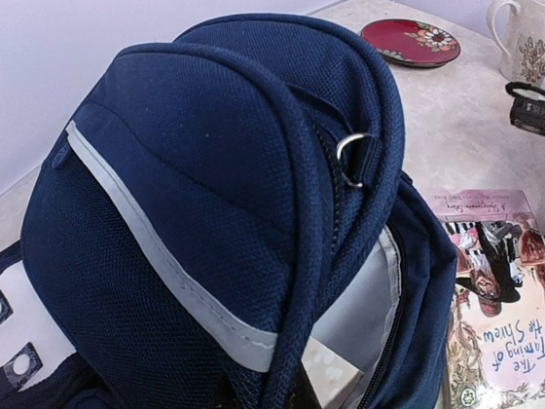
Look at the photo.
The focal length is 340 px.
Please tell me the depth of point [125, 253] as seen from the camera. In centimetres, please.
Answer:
12.1 centimetres
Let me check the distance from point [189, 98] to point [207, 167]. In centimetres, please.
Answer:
2.5 centimetres
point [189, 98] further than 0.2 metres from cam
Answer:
No
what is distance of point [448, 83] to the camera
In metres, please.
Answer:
0.414 metres
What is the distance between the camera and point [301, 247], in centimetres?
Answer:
7.0 centimetres
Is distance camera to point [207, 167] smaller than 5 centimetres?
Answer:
No
